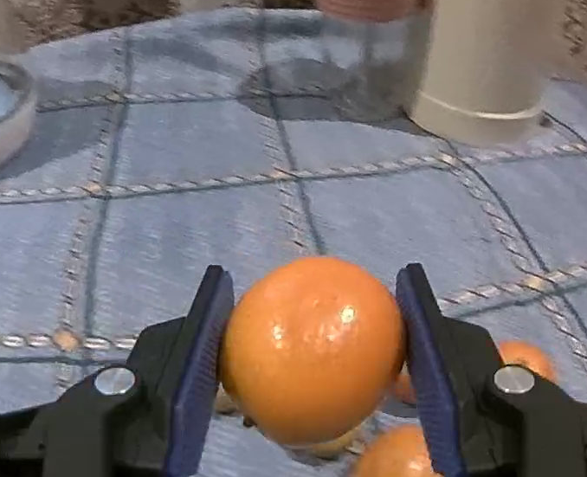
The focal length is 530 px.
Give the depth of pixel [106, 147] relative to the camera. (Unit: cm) Roughly 38 cm.
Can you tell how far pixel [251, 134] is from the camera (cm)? Roughly 40 cm.
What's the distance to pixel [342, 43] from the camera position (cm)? Roughly 42 cm.
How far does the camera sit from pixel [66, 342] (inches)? Roughly 10 in.
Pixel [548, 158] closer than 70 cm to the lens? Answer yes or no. Yes.
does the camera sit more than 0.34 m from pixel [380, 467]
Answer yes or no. No.
